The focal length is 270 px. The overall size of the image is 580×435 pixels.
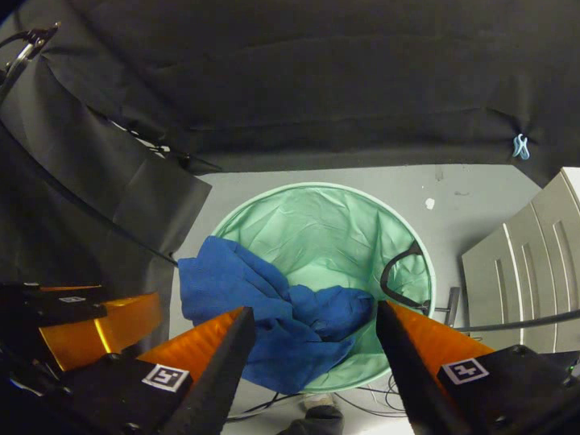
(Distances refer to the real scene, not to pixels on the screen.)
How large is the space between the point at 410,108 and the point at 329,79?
367mm

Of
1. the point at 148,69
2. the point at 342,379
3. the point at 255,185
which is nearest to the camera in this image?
the point at 342,379

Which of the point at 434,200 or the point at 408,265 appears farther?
the point at 434,200

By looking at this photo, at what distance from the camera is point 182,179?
1.18 m

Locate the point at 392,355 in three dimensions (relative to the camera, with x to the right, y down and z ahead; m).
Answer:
(0.054, 0.088, 0.116)

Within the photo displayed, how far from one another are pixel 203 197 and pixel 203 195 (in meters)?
0.01

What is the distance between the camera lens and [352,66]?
67.9 cm

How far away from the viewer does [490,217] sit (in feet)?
3.05

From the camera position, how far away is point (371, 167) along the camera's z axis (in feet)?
4.05

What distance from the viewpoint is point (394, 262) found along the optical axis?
1.532ft

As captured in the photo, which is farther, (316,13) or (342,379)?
(316,13)

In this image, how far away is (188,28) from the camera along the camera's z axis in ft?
1.58

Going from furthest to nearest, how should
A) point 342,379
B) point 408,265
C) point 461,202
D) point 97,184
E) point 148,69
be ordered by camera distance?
1. point 461,202
2. point 97,184
3. point 148,69
4. point 408,265
5. point 342,379

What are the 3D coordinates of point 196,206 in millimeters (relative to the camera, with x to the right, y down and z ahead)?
(-505, -62, 1336)

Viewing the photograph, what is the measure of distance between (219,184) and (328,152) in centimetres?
64.0

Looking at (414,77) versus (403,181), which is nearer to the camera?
(414,77)

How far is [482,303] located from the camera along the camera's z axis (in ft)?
1.92

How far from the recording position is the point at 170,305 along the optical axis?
116.8 centimetres

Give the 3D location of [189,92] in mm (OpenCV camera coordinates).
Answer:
(-358, -483, 751)

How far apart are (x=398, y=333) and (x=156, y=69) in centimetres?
92.8

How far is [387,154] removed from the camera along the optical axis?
3.810ft

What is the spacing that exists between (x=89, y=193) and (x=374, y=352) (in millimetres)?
1071

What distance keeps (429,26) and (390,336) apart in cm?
87.6
